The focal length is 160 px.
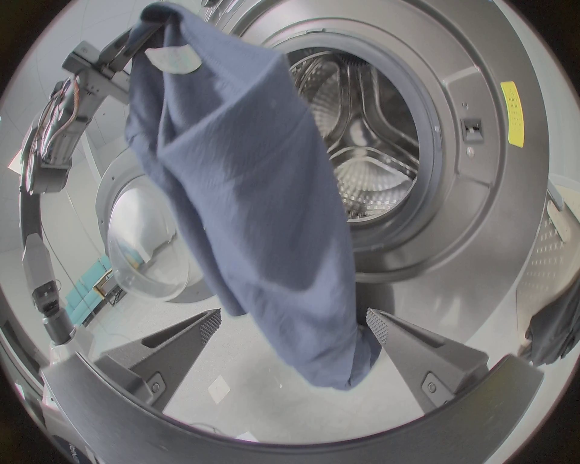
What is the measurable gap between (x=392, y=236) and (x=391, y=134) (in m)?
0.31

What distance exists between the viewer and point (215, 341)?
537mm

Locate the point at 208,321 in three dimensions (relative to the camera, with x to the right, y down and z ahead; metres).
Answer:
(-0.050, 0.056, 0.082)

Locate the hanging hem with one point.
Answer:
(325, 357)

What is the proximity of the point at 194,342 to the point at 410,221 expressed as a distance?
0.23 metres

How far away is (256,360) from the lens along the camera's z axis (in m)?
0.42

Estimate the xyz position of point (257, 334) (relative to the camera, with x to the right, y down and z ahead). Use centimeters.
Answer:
(-12.0, 38.6, 51.1)

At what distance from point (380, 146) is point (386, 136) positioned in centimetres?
3.3

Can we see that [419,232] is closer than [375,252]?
Yes

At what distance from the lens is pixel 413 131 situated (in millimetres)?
279

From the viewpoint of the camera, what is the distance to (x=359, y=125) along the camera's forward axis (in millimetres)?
353

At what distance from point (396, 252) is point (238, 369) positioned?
1.920ft

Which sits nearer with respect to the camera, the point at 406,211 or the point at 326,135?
the point at 406,211

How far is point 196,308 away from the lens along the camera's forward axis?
16.28 inches

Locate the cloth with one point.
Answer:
(254, 199)

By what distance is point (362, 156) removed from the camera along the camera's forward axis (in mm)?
415

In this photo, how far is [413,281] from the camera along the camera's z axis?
0.20 meters

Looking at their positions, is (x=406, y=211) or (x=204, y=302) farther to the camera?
(x=204, y=302)

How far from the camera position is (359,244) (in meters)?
0.24
